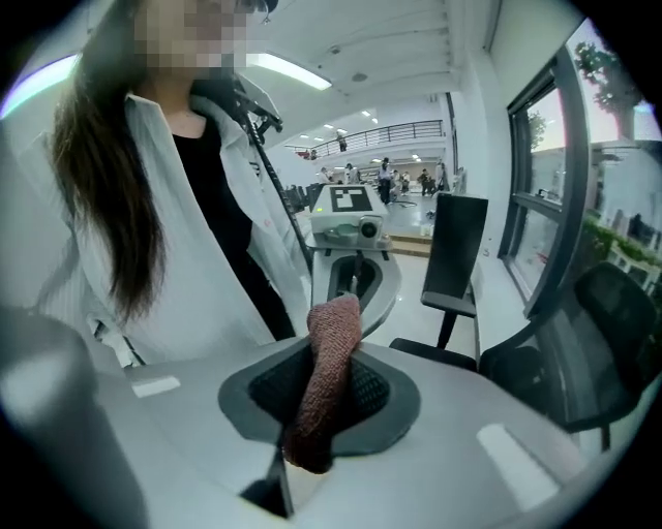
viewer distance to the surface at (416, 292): 170.9 cm
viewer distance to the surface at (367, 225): 17.1 cm
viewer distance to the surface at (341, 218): 17.6 cm
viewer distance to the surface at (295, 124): 304.0 cm
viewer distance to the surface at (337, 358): 7.9 cm
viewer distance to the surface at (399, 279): 14.9 cm
